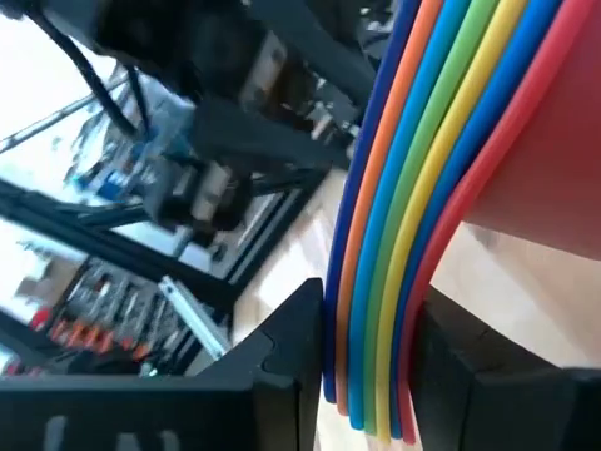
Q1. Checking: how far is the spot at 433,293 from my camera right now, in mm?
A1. approx. 90 millimeters

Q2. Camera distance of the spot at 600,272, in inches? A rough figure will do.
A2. approx. 7 inches

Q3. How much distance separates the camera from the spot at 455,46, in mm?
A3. approx. 69 millimeters

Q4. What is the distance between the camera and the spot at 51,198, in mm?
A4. approx. 534 millimeters

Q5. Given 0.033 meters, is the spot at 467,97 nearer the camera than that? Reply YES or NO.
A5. NO

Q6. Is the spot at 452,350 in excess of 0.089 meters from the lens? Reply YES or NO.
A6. NO

